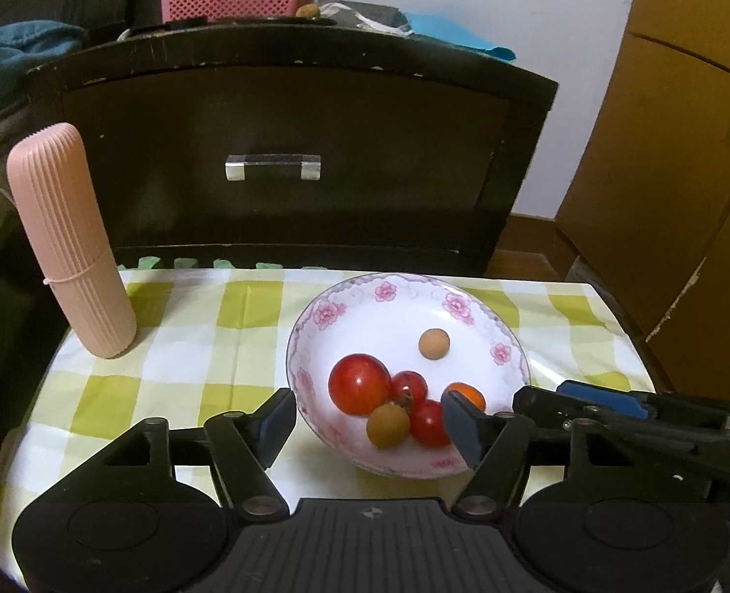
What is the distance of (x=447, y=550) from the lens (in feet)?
0.15

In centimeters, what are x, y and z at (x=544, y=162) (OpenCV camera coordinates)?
(45.1, -34.6, 80.8)

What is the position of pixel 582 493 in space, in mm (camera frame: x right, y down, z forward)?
(43, 38, 55)

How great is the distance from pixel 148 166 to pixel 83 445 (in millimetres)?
266

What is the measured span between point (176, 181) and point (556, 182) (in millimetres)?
894

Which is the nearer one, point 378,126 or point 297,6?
point 378,126

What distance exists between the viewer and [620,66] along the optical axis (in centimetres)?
59.3

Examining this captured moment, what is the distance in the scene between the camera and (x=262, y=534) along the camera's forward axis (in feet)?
0.17

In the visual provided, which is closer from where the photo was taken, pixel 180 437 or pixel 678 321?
pixel 180 437

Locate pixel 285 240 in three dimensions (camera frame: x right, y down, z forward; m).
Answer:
(-0.089, -0.063, 0.402)

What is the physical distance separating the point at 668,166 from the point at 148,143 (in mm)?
877

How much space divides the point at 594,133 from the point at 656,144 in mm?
210

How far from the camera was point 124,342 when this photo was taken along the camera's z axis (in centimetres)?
25.8

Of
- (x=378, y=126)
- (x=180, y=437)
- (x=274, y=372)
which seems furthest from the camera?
(x=378, y=126)

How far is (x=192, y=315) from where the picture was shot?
0.998 feet

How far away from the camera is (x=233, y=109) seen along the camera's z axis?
0.29 m

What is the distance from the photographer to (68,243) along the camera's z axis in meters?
0.18

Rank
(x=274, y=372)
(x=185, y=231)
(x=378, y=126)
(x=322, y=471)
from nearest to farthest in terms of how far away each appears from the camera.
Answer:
(x=322, y=471)
(x=274, y=372)
(x=378, y=126)
(x=185, y=231)

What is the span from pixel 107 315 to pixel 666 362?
34.52 inches

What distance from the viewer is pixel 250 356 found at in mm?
284

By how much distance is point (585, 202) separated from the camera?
0.80 m

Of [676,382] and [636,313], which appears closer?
[676,382]

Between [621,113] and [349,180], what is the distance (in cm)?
75.1
